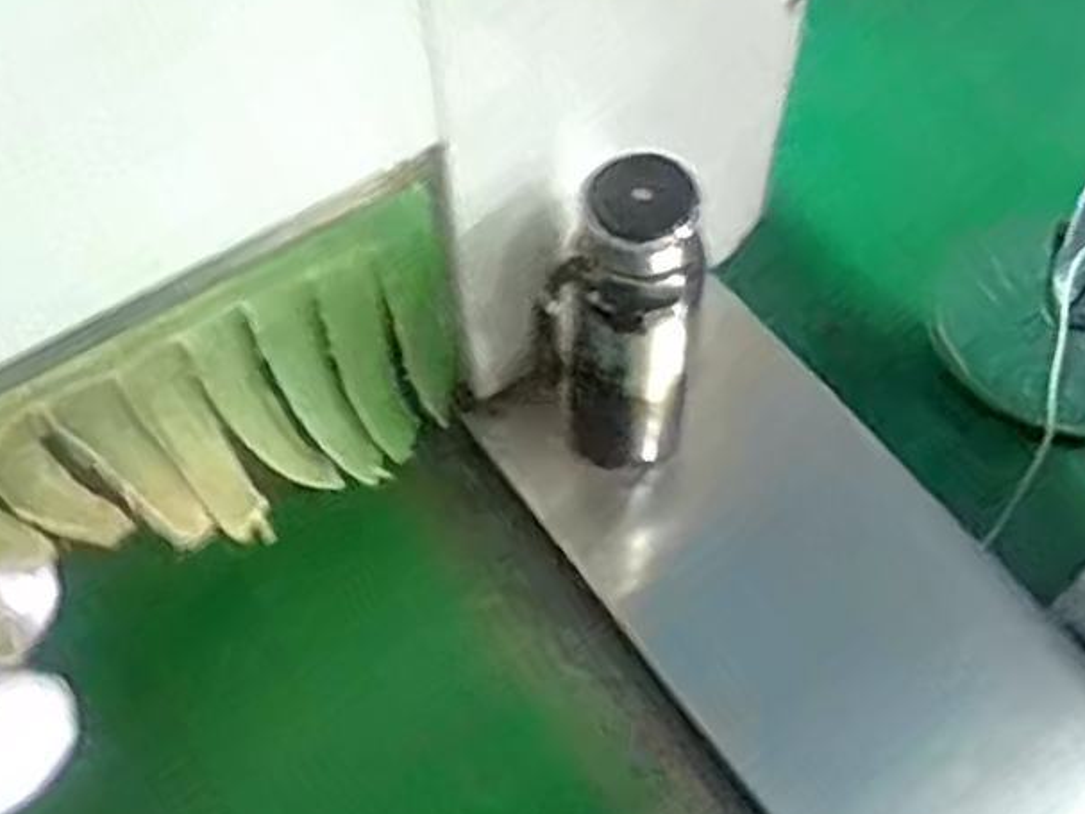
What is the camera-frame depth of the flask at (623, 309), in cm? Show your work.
Edge pixels: (647, 151), (592, 464)
True size across the view ≈ 20.5 cm
Apparent size = √((647 − 592)² + (464 − 151)²) = 318 px
Focal length ≈ 1140 px
Distance = focal length × true size / apparent size = 1140 × 20.5 / 318 = 73.5 cm
